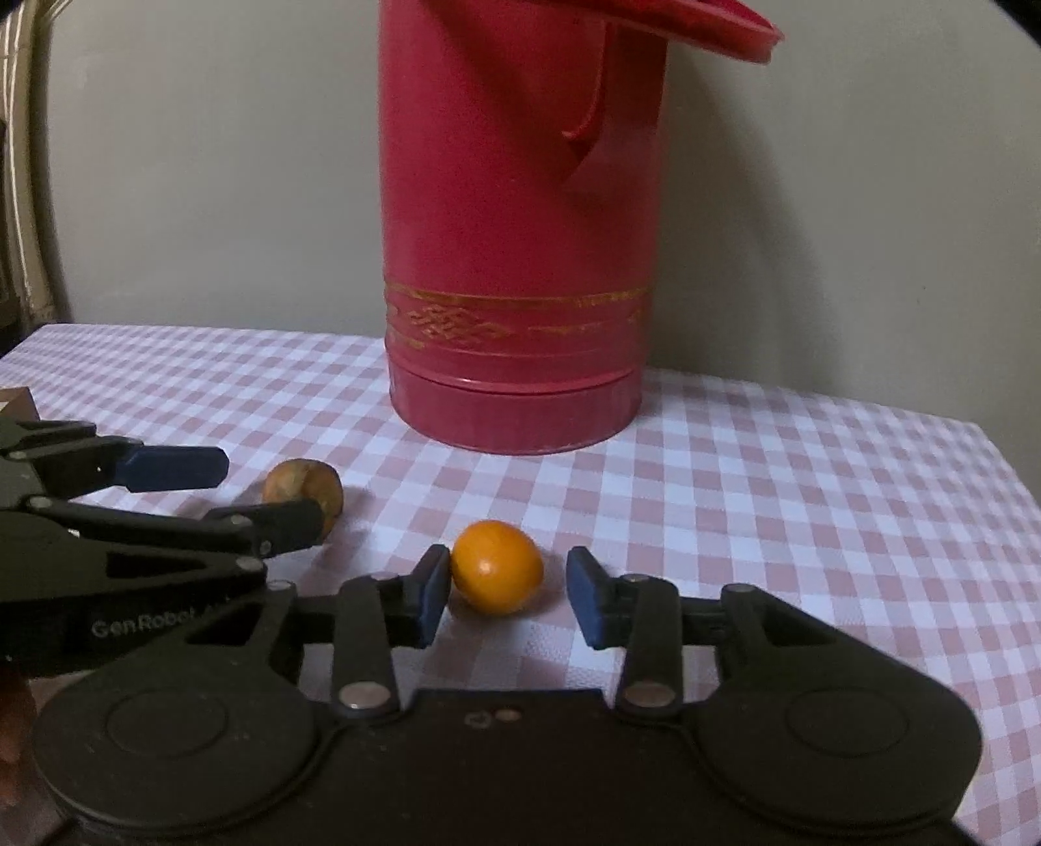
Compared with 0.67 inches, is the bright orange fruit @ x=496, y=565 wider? yes
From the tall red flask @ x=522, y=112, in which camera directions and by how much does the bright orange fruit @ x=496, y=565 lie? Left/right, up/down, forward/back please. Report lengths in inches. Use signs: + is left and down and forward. (0.3, 6.3, -0.9)
